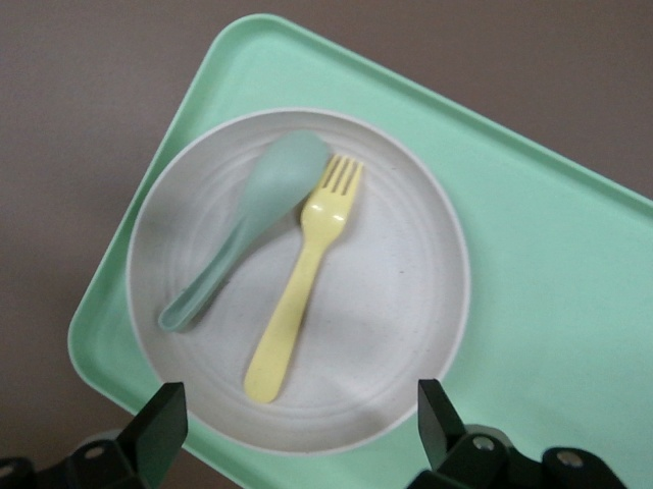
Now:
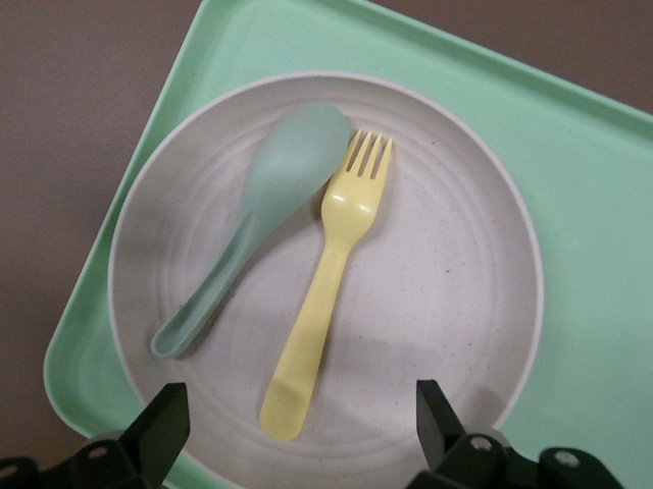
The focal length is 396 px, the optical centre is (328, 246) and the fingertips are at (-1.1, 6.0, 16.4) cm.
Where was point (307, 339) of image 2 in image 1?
[285, 321]
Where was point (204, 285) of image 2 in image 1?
[204, 274]
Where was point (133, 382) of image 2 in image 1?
[142, 348]
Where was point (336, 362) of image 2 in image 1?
[308, 341]
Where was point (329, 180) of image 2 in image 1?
[309, 194]
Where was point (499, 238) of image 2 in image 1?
[441, 248]
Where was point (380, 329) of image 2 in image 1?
[345, 316]
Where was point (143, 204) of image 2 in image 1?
[158, 205]
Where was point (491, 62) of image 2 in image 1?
[444, 106]
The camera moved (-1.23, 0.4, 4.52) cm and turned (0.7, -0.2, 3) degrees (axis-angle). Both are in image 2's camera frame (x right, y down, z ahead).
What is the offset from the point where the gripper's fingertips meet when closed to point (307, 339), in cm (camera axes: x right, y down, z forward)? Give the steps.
In image 1: (285, 321)
Lens distortion: small
Without the rotation = (285, 321) rotated by (-0.7, 0.2, -3) degrees = (290, 328)
Disparity in x = 290 − 307 = -17 px
Pixels from centre = 290 − 328 = -38 px
Depth = (focal length × move right − pixels from centre × move ahead) / disparity = (396 × (-1.23) − (-38) × 4.52) / (-17) = (-487.08 − (-171.76)) / (-17) = -315.32 / (-17) = 18.5 cm
Right of the camera = (x − centre x) × depth / focal length = (307 − 328) × 18.5 / 396 = -1.0 cm
Down from the camera = (y − centre y) × depth / focal length = (339 − 246) × 18.5 / 396 = 4.3 cm
From the fingertips = (right, down, depth) − fingertips = (-1.0, 4.3, 18.5) − (-1.1, 6.0, 16.4) = (0.1, -1.7, 2.1) cm
Between the fingers? no
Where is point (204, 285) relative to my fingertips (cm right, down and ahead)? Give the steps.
In image 1: (204, 274)
Lens distortion: small
Without the rotation = (204, 274) rotated by (-0.7, 0.2, -3) degrees = (207, 285)
Disparity in x = 207 − 204 = 3 px, too small to triangulate
Estimated depth ≈ 19.7 cm
Right of the camera = (x − centre x) × depth / focal length = (204 − 328) × 19.7 / 396 = -6.2 cm
Down from the camera = (y − centre y) × depth / focal length = (285 − 246) × 19.7 / 396 = 1.9 cm
From the fingertips = (right, down, depth) − fingertips = (-6.2, 1.9, 19.7) − (-1.1, 6.0, 16.4) = (-5.1, -4.1, 3.3) cm
Between the fingers? no
